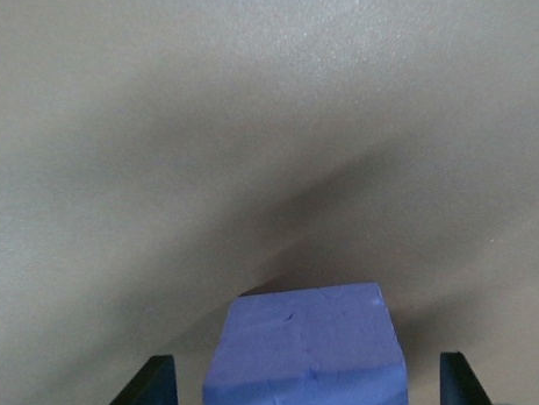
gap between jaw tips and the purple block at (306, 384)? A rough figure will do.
4 cm
